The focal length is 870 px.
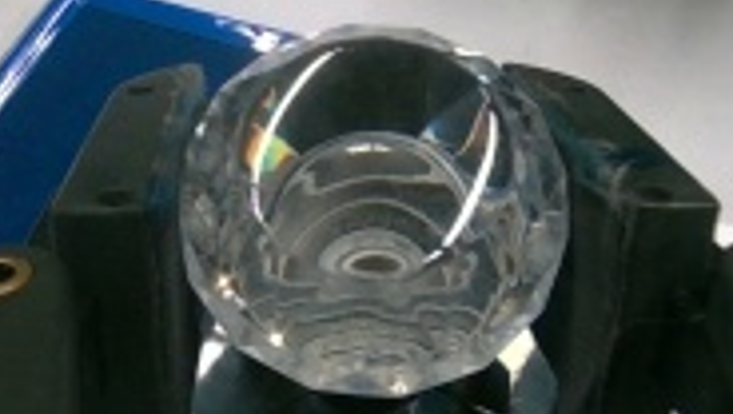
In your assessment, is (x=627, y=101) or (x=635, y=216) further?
(x=627, y=101)

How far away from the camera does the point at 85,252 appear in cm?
7.9

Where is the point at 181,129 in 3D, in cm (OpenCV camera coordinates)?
(-2.1, -0.9, 9.8)

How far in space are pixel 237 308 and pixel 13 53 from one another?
0.198 metres

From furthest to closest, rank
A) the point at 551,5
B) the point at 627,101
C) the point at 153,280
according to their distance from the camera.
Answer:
the point at 551,5
the point at 627,101
the point at 153,280

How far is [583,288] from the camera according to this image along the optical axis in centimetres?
9.3

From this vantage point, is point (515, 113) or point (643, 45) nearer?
point (515, 113)

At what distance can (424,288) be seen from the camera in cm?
9.2

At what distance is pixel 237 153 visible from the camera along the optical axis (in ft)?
0.318

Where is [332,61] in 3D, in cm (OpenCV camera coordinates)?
(-0.4, -1.7, 10.1)

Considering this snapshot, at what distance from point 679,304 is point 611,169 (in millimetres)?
15

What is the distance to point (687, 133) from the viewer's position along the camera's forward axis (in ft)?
0.840

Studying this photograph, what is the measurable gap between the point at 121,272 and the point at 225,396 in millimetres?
29

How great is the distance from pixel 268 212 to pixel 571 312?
35 mm

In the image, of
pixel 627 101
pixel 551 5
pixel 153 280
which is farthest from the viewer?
pixel 551 5

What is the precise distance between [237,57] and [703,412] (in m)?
0.194

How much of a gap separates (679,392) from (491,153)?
3.1cm

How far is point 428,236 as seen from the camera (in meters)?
0.095

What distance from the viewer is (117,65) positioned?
25.3 cm

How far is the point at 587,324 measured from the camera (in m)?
0.092

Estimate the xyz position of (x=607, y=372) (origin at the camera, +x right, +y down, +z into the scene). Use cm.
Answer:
(2.4, 1.7, 9.0)

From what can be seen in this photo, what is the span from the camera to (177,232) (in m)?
0.089

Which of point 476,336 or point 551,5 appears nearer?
point 476,336
